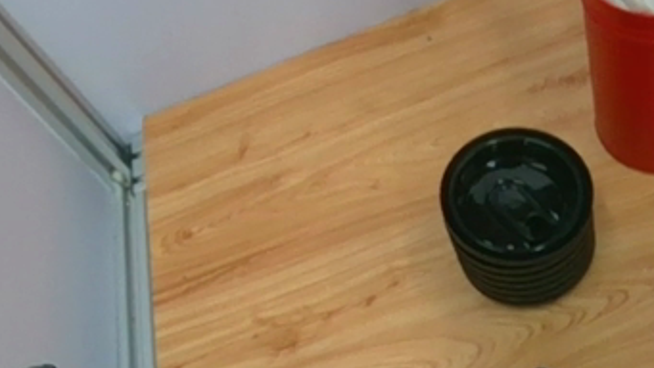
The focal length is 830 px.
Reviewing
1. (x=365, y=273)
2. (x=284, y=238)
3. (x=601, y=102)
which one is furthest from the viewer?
(x=284, y=238)

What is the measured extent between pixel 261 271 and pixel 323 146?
120 mm

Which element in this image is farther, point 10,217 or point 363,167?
point 363,167

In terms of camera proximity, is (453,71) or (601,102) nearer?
(601,102)

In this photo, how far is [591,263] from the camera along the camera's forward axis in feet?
1.840

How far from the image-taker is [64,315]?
2.105ft

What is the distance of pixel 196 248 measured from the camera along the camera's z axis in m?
0.684

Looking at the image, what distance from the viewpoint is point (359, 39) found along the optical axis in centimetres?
75.2

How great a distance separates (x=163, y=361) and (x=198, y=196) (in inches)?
6.01

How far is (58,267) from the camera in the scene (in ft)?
2.180

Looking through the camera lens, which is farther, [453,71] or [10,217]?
[453,71]

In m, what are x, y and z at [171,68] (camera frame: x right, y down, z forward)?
(-0.139, -0.102, 0.753)

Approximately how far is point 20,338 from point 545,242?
1.206 ft

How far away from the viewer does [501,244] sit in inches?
19.81

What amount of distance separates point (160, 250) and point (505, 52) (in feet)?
1.070

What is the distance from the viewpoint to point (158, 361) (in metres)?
0.636

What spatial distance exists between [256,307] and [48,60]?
11.35 inches

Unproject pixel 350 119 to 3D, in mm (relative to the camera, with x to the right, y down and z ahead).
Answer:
(18, -52, 704)

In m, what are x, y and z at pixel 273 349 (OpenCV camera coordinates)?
(-0.040, 0.124, 0.605)

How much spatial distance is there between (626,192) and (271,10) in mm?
329

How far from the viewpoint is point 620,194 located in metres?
0.582

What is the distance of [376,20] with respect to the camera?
75.1 cm

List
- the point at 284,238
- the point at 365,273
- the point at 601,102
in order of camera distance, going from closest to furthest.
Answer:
1. the point at 601,102
2. the point at 365,273
3. the point at 284,238
